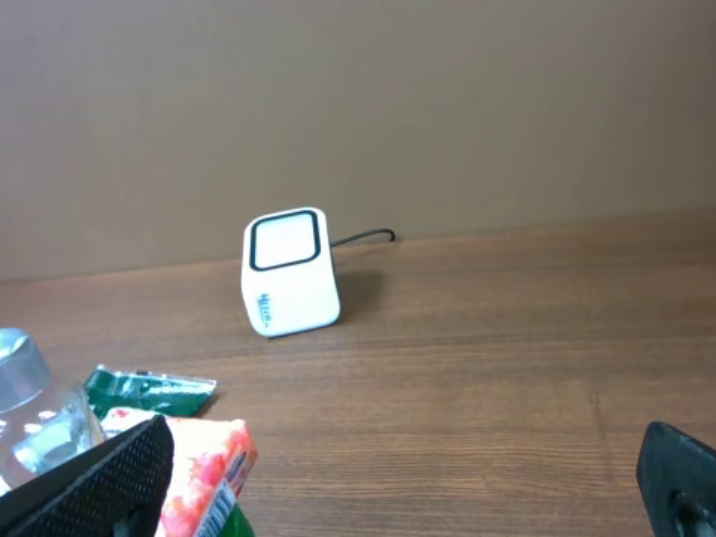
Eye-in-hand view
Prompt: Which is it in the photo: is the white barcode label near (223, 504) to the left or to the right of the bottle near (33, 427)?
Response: Right.

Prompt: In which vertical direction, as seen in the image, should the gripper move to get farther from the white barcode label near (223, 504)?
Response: Up.

